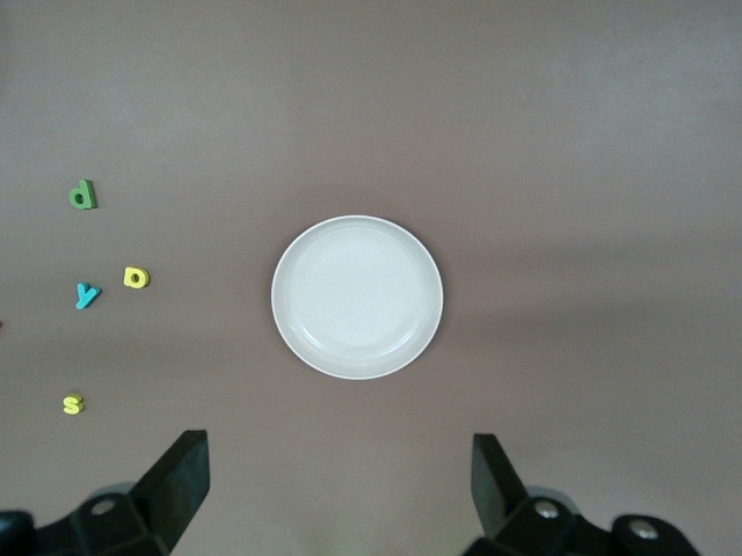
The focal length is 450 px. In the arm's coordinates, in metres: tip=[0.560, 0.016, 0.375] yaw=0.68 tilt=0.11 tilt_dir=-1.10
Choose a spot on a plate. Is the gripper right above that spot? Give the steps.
Plate: pixel (356, 292)
Going straight down, the gripper lands at: (368, 261)
Error right in the image ≈ -0.015 m
Error up in the image ≈ -0.038 m
Image right, in the arm's axes = (cos(yaw), sin(yaw)) = (cos(0.68), sin(0.68)) = (0.778, 0.629)
Image up, in the arm's axes = (-sin(yaw), cos(yaw)) = (-0.629, 0.778)
Move = error right * image right + error up * image up = -0.015 * (0.778, 0.629) + (-0.038) * (-0.629, 0.778) = (0.012, -0.039) m
New position = tip + move = (0.560, 0.016) + (0.012, -0.039) = (0.572, -0.023) m
Distance to move = sqrt(0.012^2 + (-0.039)^2) = 0.041 m
Lined up (within 0.02 m)? 0.041 >= 0.02, so no
